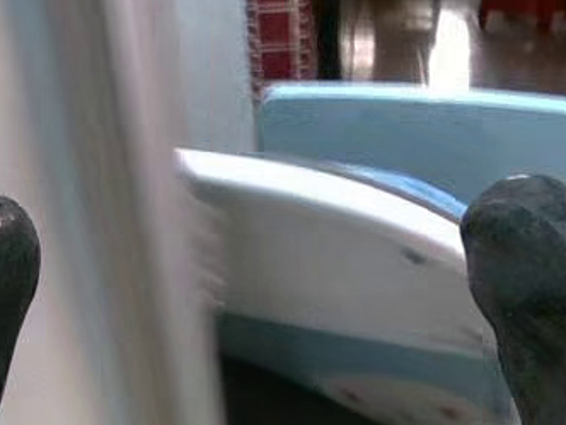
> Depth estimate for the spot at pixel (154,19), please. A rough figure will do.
224 mm
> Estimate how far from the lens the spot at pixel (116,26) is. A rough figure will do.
216 mm
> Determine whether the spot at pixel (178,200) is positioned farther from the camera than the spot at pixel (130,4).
yes
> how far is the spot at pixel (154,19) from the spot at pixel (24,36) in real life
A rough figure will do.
42 mm
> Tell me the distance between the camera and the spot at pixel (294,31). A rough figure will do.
889 mm
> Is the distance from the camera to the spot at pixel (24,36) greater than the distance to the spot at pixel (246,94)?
no
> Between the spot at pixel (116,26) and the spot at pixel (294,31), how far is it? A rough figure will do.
698 mm
